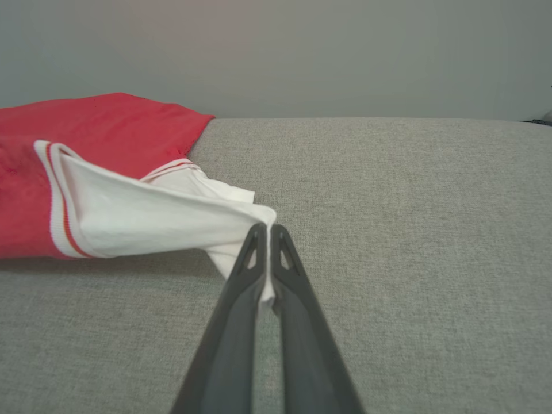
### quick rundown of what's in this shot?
A dark two-fingered gripper is at the edge of a piece of red and white cloth with red stripe trim, with a plain wall behind.

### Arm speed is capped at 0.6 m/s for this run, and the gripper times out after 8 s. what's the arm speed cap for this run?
0.6 m/s

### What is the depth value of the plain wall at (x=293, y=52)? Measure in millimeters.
402

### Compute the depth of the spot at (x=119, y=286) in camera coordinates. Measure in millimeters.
164

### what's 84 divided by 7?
12

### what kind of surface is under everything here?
Grey, speckled, fabric-like surface

